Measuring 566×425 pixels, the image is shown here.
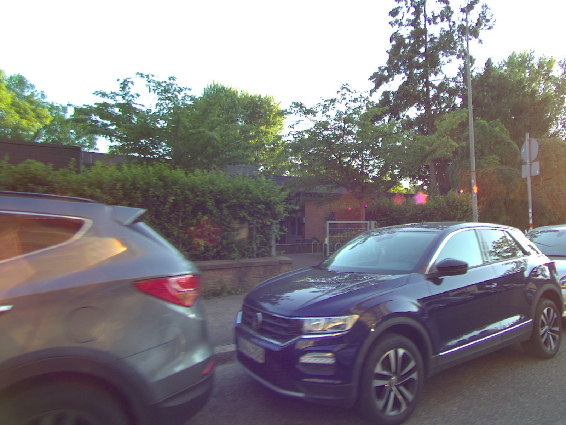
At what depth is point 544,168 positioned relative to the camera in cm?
1541

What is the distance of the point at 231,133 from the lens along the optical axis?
10332 millimetres

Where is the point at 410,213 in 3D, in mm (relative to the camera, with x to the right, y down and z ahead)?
(4906, 42, 13204)

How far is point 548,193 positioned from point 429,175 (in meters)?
10.9

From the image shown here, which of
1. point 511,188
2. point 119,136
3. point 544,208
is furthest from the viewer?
point 511,188

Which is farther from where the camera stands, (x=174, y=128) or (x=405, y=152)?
(x=405, y=152)

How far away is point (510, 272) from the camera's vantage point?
366 cm

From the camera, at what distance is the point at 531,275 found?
388 cm

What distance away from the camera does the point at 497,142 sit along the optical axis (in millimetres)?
17440

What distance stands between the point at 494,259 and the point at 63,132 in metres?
40.2

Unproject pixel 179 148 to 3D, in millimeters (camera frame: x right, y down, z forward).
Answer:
(-2952, -1746, 10094)

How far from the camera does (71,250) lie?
78.0 inches

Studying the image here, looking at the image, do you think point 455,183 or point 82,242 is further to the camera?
point 455,183

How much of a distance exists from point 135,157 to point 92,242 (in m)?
9.19

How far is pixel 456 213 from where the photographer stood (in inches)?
456

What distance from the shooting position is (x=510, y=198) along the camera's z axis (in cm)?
1612

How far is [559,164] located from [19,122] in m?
35.2

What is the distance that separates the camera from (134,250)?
2138 millimetres

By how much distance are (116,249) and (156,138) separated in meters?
7.70

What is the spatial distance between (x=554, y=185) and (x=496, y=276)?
15.4 meters

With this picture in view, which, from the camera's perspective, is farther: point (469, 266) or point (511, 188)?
point (511, 188)

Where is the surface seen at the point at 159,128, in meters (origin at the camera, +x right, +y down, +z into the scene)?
(-3.24, -2.13, 9.34)

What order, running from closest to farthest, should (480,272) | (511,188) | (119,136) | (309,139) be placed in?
1. (480,272)
2. (119,136)
3. (309,139)
4. (511,188)
